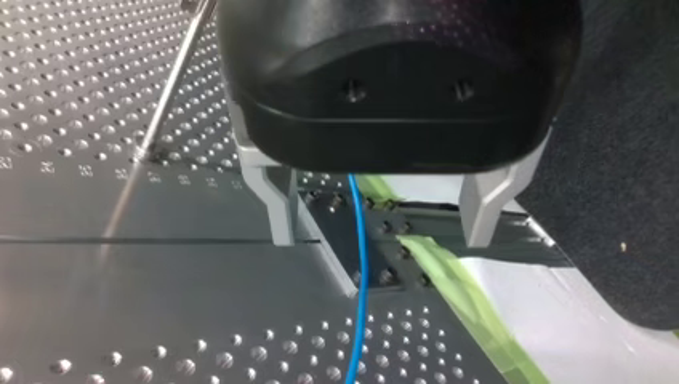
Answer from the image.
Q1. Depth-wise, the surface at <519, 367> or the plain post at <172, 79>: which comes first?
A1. the plain post at <172, 79>

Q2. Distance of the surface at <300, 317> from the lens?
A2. Its depth is about 28.7 cm.

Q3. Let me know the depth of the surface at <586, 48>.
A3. That's 68.3 cm.

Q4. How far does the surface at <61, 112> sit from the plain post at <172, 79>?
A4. I'd say 8.0 cm.

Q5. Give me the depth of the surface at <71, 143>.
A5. 29.6 cm.

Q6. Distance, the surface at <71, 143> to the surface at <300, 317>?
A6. Just about 17.4 cm.

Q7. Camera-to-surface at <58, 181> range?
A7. 26.8 cm, roughly.

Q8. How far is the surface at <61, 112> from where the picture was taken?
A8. Estimated at 31.1 cm.

